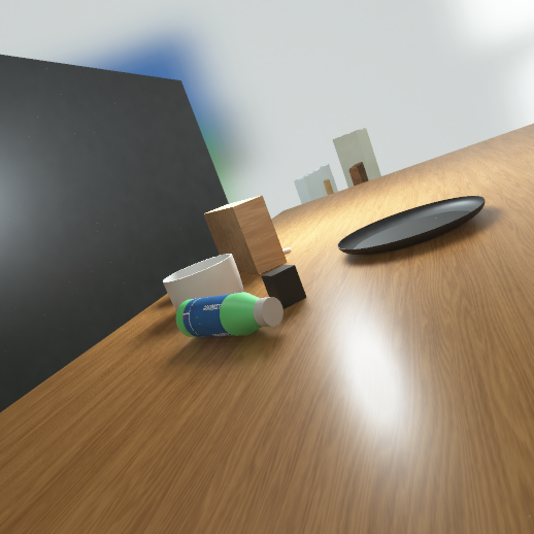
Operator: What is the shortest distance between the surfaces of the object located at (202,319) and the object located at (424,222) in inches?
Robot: 7.1
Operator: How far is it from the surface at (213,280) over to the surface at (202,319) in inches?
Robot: 6.9
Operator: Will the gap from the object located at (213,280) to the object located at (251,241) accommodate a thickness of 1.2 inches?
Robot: yes
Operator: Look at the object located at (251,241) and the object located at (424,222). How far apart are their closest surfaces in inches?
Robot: 5.0
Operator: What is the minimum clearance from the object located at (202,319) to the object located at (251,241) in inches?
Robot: 9.4
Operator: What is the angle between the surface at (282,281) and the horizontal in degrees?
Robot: 90
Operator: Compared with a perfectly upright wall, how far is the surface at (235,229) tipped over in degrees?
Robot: 1
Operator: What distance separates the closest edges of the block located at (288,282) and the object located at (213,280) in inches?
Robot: 5.5
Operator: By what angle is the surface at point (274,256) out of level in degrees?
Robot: 90
